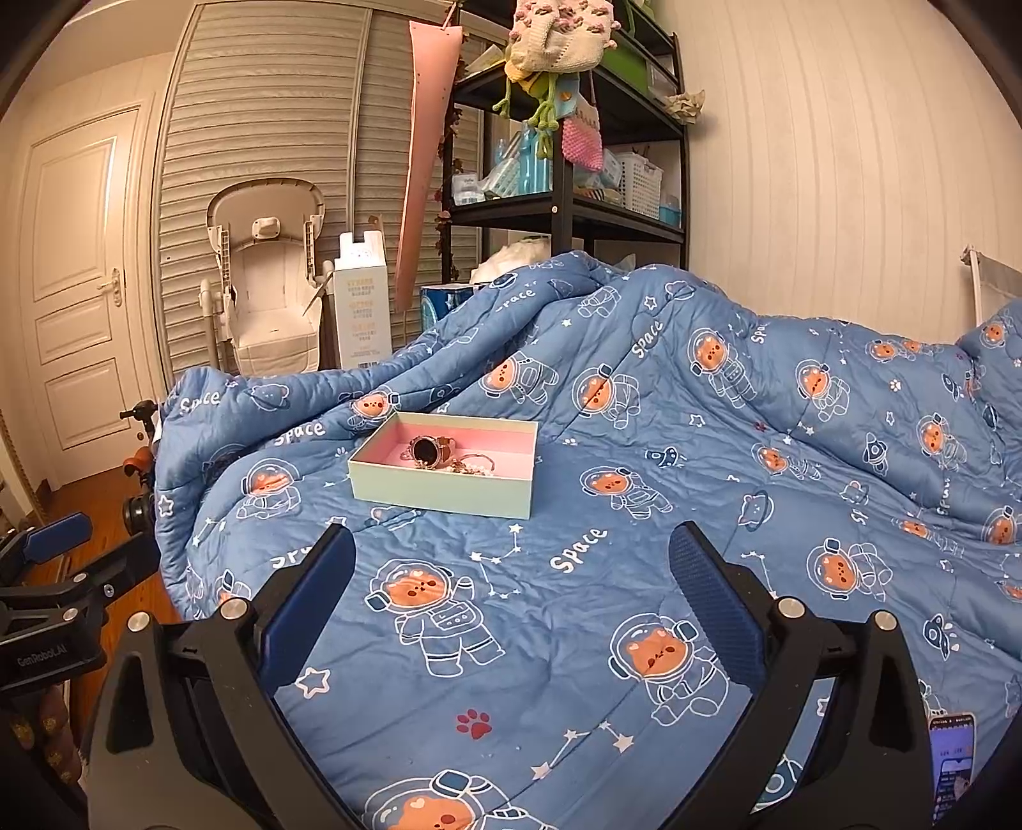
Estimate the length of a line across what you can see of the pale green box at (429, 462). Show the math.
True size: about 22.4 cm
Edge pixels: (351, 456), (533, 471)
Size in the image = sqrt((533 - 351)^2 + (471 - 456)^2) = 183 px
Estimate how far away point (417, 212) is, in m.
0.979
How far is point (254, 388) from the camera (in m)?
0.454
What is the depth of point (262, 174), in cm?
113.2
